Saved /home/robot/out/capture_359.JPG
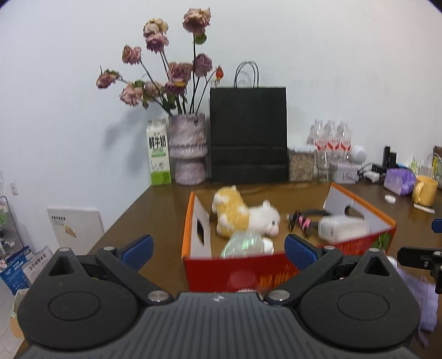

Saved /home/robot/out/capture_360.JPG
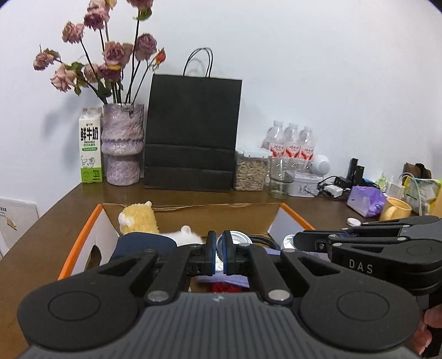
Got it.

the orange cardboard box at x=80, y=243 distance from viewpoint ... 20 centimeters
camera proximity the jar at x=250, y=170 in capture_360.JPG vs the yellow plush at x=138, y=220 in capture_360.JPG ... the yellow plush
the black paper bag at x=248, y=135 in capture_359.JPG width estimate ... 25 centimeters
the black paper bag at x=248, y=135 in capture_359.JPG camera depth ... 66 centimeters
